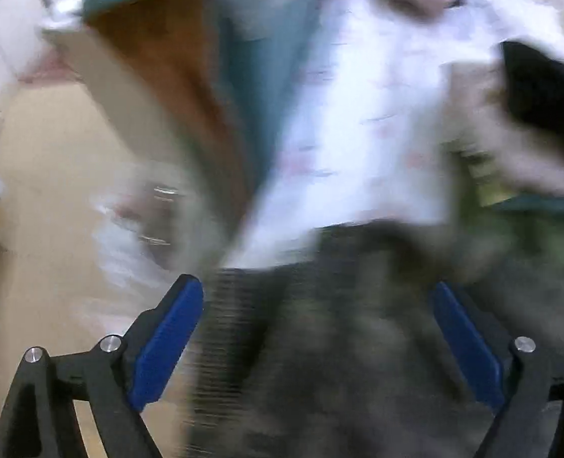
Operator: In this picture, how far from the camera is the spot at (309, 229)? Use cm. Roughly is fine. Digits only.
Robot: 23
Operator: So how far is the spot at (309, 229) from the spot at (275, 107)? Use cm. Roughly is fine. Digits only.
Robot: 9
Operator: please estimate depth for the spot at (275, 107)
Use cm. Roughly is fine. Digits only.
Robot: 22
